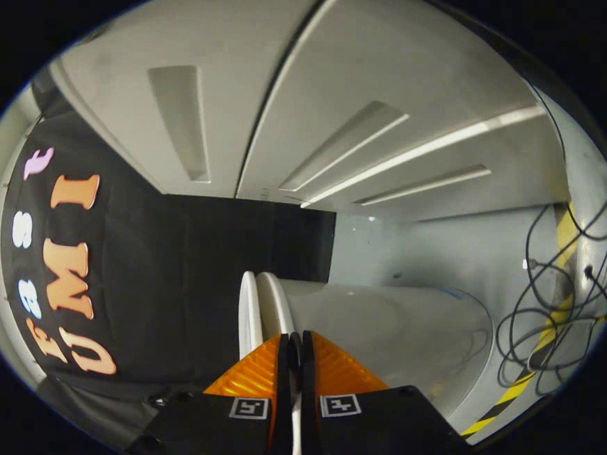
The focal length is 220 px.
**Question:** Could you estimate how far the surface at x=181, y=88 is from the camera in centimetres?
**Answer:** 11.0

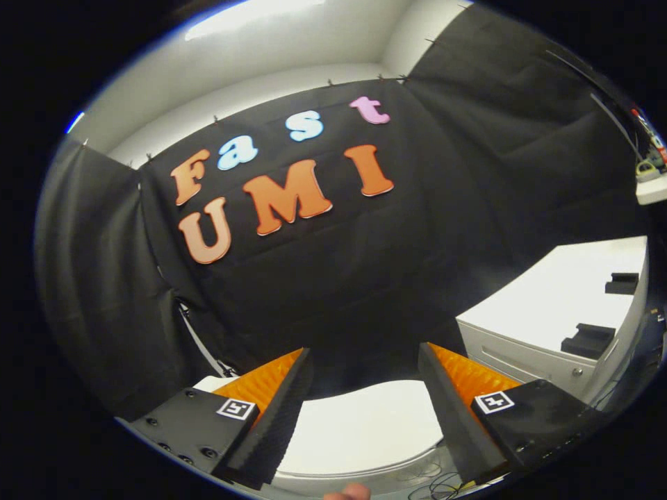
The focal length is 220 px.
**Question:** Could you estimate how far the surface at x=242, y=189 is from the camera in centimetres?
**Answer:** 97.9

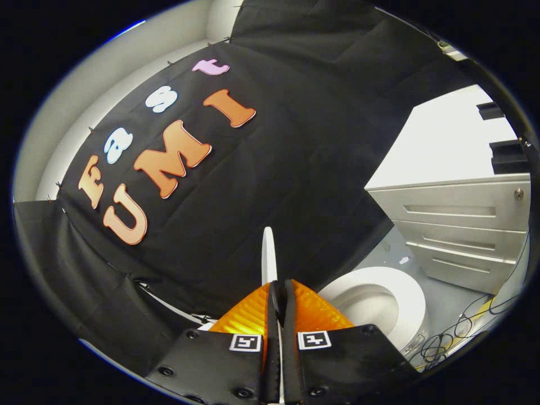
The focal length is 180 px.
**Question:** Could you estimate how far the surface at x=282, y=113 is from the camera in centimetres?
**Answer:** 102.4

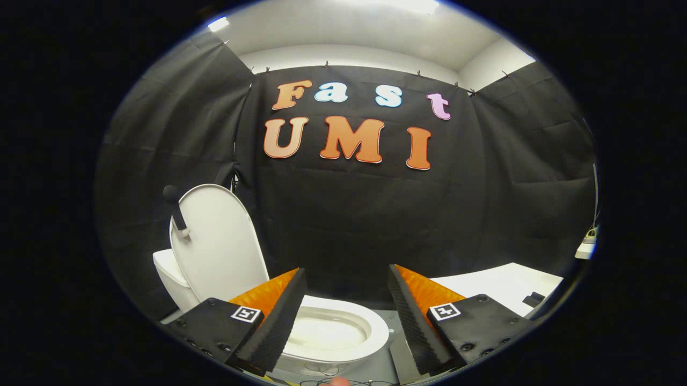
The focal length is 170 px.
**Question:** Could you estimate how far the surface at x=328, y=291 is from the camera in centimetres?
**Answer:** 124.1

